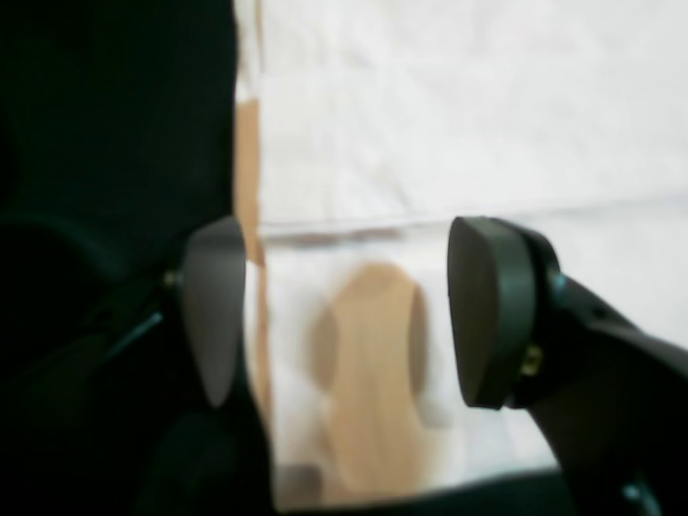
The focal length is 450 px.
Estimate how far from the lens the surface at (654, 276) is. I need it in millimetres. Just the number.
139
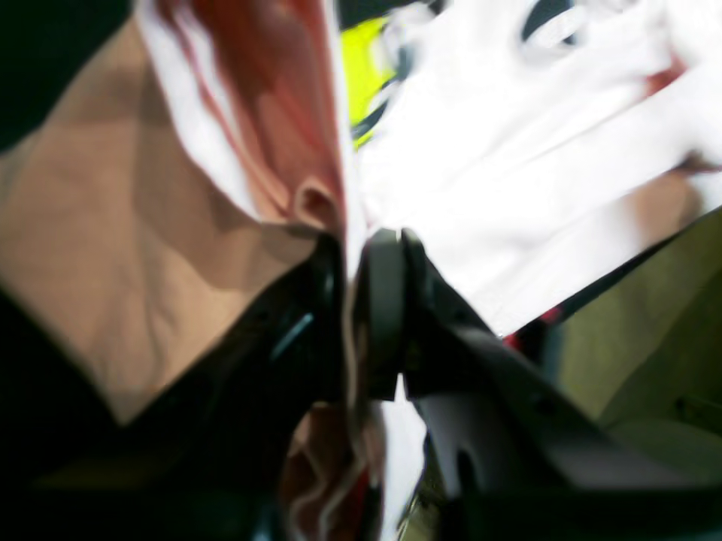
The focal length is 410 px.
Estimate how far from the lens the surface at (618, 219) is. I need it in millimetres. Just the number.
267
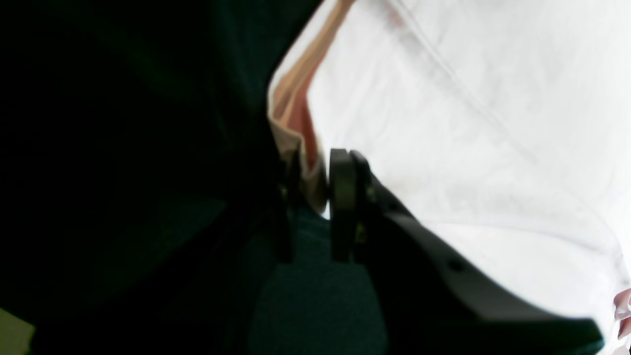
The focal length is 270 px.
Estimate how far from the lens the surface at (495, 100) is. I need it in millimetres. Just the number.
180
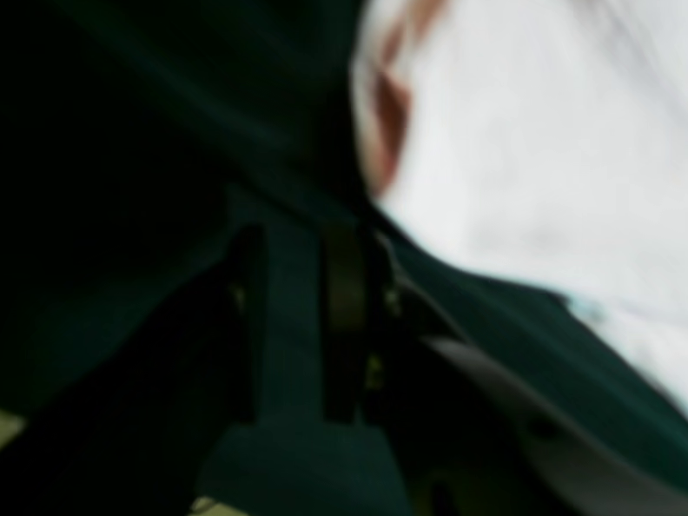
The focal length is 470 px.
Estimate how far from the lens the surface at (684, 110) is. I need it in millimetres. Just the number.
182
